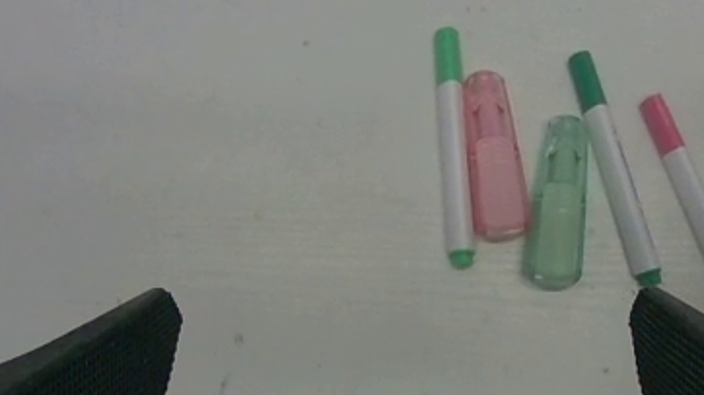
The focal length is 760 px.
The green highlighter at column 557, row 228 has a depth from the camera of 362 millimeters.
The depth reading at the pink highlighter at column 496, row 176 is 367 millimeters.
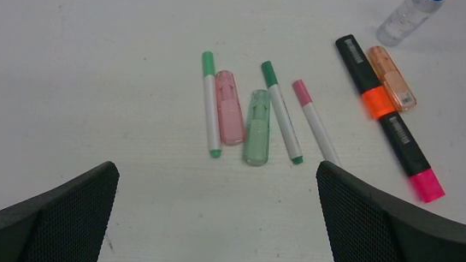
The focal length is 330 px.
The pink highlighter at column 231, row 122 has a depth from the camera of 366 millimeters.
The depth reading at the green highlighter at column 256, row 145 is 362 millimeters.
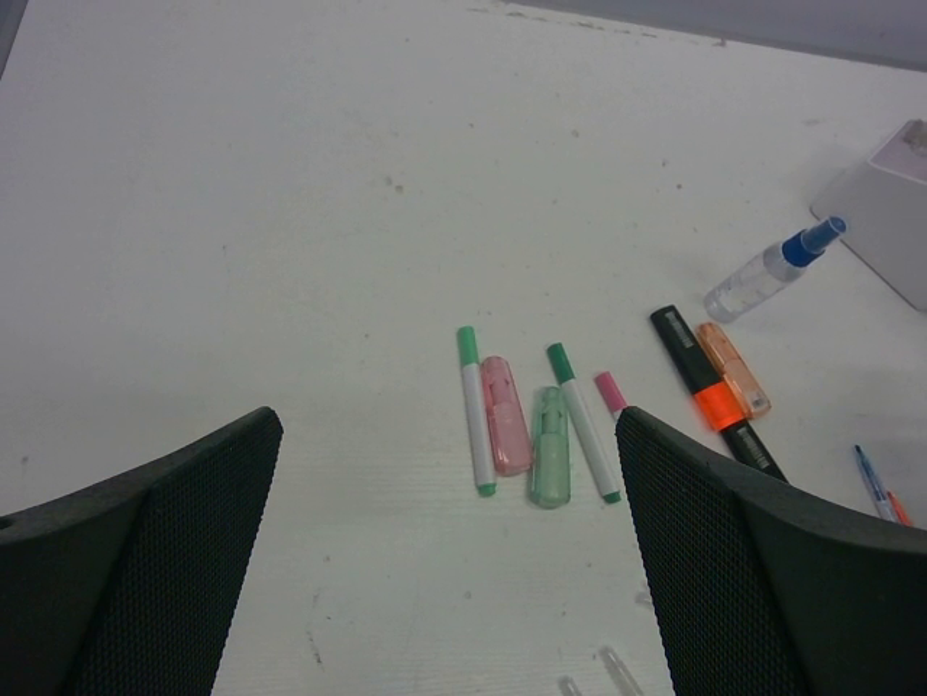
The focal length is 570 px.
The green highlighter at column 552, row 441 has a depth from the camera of 398 millimeters.
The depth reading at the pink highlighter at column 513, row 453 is 389 millimeters.
